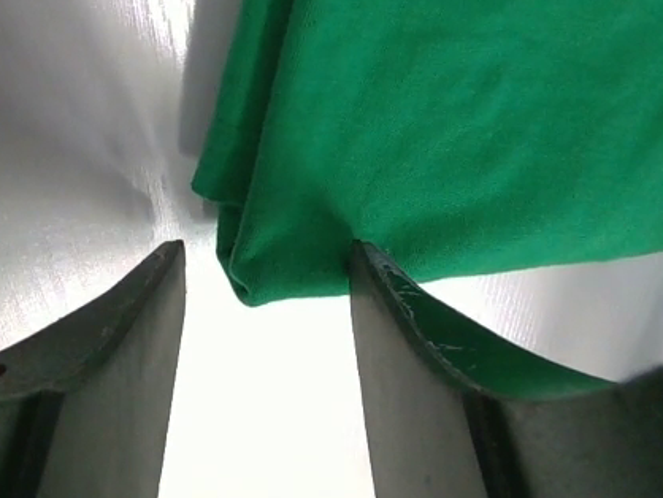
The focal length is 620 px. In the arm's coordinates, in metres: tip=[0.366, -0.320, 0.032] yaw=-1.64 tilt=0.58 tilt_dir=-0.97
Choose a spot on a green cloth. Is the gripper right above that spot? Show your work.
Green cloth: pixel (502, 62)
Going straight down, the gripper lands at: (263, 235)
Error right in the image ≈ 0.073 m
Error up in the image ≈ 0.030 m
Image right, in the arm's axes = (cos(yaw), sin(yaw)) = (cos(-1.64), sin(-1.64)) = (-0.069, -0.998)
Image up, in the arm's axes = (-sin(yaw), cos(yaw)) = (0.998, -0.069)
Move = error right × image right + error up × image up = 0.073 × (-0.069, -0.998) + 0.030 × (0.998, -0.069) = (0.025, -0.075) m
Target = tip + move = (0.366, -0.320) + (0.025, -0.075) = (0.391, -0.395) m
Length of the move = √(0.025² + (-0.075)²) = 0.079 m
Lined up (within 0.02 m)? 0.079 ≥ 0.02, so no
